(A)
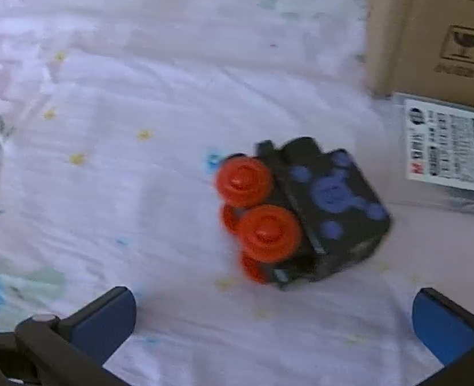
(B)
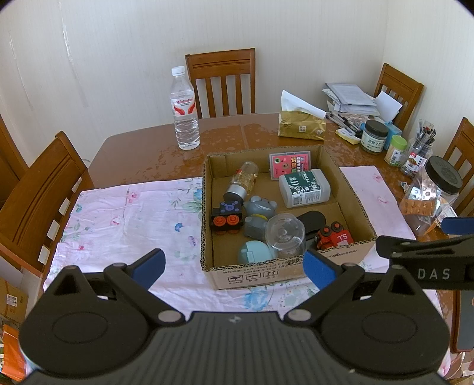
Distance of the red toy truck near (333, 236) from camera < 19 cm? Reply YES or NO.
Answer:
NO.
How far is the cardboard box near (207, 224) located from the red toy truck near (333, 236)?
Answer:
Close to 19.1 cm.
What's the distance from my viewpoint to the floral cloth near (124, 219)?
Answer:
Its depth is about 41.4 cm.
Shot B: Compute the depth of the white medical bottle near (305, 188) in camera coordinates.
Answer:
About 37.1 cm.
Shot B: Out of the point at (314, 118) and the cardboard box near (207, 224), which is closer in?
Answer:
Should be the cardboard box near (207, 224).
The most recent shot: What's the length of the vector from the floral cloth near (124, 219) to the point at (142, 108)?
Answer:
108.0 cm
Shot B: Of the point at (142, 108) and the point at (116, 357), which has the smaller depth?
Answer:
The point at (116, 357) is nearer.
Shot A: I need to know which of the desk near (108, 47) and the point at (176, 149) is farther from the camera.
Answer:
The more distant is the desk near (108, 47).
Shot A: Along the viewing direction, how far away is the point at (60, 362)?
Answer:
It's roughly 7.8 cm from the lens.
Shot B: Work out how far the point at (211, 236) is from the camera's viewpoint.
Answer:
The depth is 35.8 cm.
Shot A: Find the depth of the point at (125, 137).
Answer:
Looks like 19.1 cm.
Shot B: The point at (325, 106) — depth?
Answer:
133.8 cm or so.
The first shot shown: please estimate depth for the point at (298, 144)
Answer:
Looks like 14.8 cm.
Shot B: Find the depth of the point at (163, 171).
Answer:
That's 51.7 cm.
